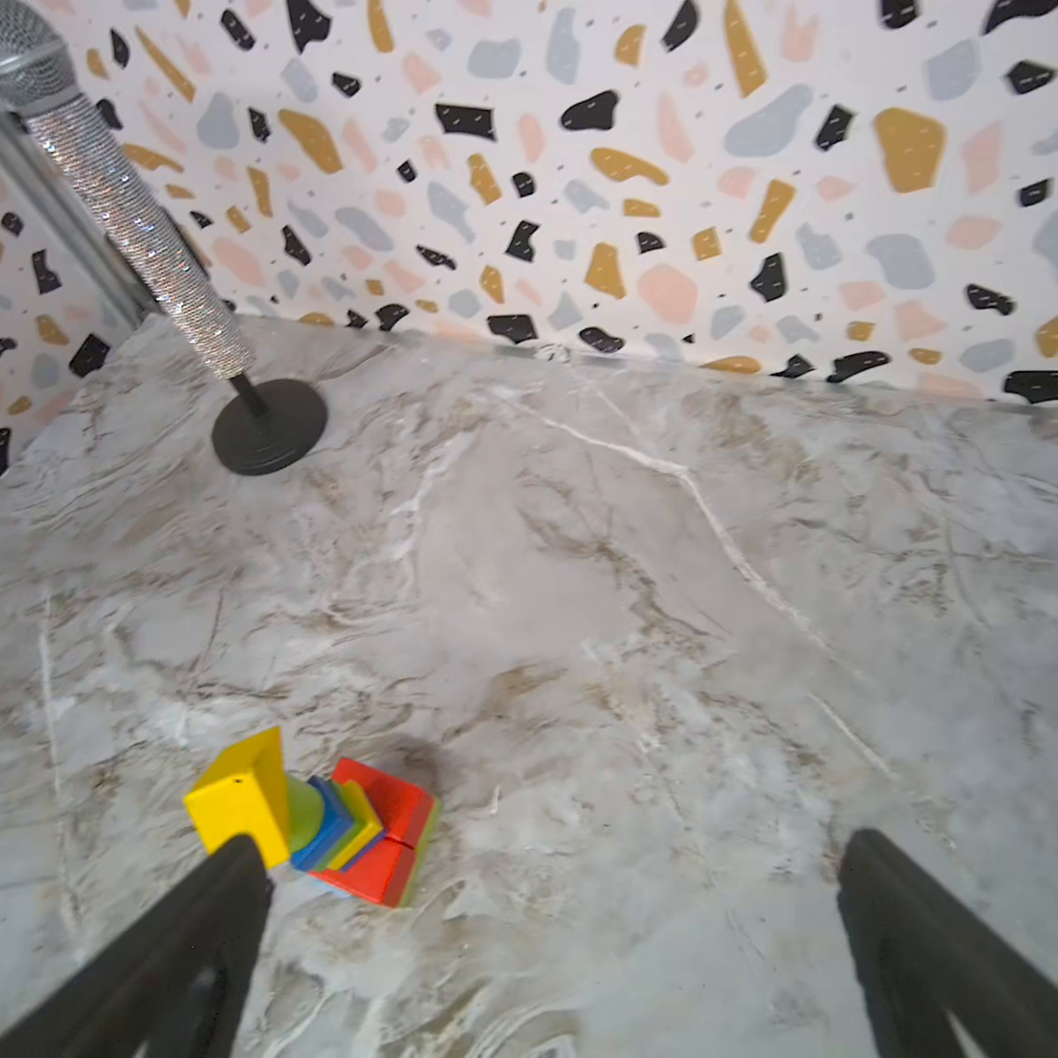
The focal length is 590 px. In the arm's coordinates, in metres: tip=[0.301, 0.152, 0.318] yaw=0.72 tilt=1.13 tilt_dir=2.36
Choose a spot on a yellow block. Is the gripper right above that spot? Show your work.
Yellow block: at (365, 821)
Going straight down, the gripper lands at: (624, 971)
Gap right in the picture ≈ -0.133 m
Gap up in the picture ≈ 0.061 m
Picture right, in the arm's axes = (cos(yaw), sin(yaw)) = (cos(0.72), sin(0.72)) = (0.752, 0.659)
Picture up, in the arm's axes = (-sin(yaw), cos(yaw)) = (-0.659, 0.752)
Move = gap right · picture right + gap up · picture up = -0.133 · (0.752, 0.659) + 0.061 · (-0.659, 0.752) = (-0.140, -0.042) m
Goal = tip + move = (0.301, 0.152) + (-0.140, -0.042) = (0.161, 0.110) m
Distance to move = √((-0.140)² + (-0.042)²) = 0.146 m
Lined up (within 0.02 m)? 0.146 ≥ 0.02, so no
